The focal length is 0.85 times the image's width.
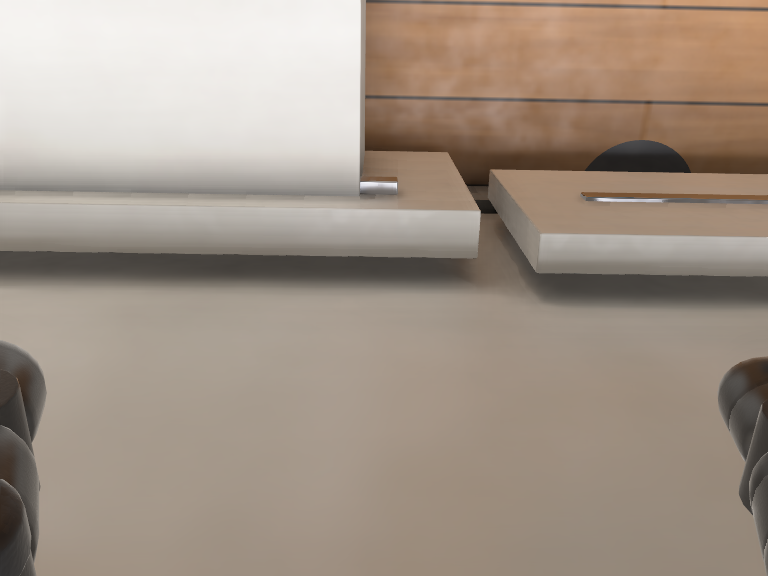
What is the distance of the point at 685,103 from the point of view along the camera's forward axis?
973 millimetres

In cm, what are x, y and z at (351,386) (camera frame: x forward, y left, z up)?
(47.8, 2.4, -7.2)

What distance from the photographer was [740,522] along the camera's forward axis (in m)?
0.35

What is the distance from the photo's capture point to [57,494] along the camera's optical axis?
362 mm

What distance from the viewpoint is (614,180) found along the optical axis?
2.733 feet

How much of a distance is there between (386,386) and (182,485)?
6.43 inches

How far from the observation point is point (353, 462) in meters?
0.39

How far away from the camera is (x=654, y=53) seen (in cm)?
94.7

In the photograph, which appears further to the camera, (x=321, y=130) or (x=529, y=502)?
(x=321, y=130)

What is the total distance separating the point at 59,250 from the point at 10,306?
77 mm

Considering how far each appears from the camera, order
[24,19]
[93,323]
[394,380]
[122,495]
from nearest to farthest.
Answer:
[122,495] → [394,380] → [93,323] → [24,19]

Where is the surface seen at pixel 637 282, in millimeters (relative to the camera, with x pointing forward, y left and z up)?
(691, -267, 6)

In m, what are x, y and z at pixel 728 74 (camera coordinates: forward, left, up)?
(0.959, -0.504, 0.312)

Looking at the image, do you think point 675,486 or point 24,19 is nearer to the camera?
point 675,486

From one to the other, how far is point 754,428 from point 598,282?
1.868ft

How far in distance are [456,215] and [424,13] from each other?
0.42 meters

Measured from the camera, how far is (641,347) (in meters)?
0.55

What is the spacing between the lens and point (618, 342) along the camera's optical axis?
0.56 m

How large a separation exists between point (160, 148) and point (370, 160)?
29.7cm

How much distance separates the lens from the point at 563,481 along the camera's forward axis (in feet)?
1.25

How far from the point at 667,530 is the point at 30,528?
327 mm

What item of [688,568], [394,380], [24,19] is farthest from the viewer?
[24,19]
